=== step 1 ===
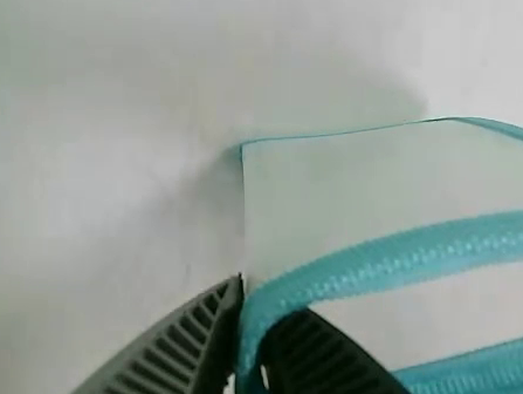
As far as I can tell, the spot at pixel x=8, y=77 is 289 mm from the camera.
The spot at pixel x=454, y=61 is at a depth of 298 mm.
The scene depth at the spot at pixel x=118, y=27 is 292 mm.
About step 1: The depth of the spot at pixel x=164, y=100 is 291 mm.
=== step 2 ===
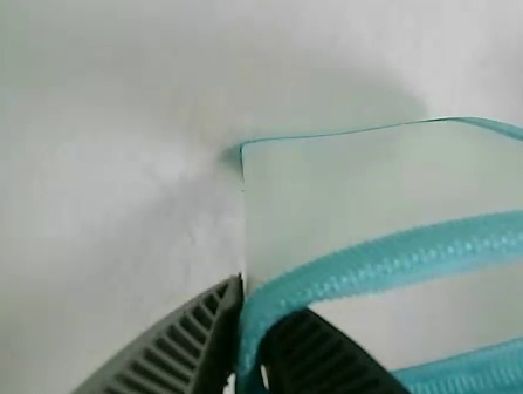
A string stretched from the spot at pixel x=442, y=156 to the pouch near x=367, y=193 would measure 44 mm.
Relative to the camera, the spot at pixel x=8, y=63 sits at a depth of 289 mm.
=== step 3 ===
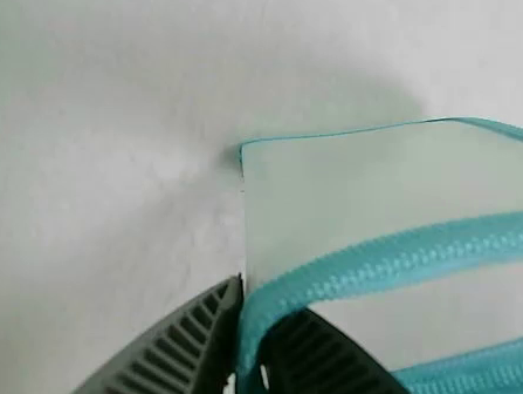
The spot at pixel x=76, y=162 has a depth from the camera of 288 mm.
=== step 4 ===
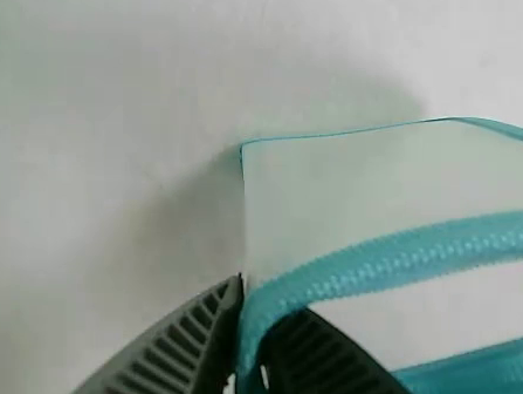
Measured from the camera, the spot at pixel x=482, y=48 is 299 mm away.
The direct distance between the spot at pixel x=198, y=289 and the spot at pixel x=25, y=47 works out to 162 mm.
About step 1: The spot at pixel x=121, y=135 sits 289 mm from the camera.
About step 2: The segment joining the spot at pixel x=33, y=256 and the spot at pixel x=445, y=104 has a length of 241 mm.
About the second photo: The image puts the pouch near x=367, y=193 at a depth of 256 mm.
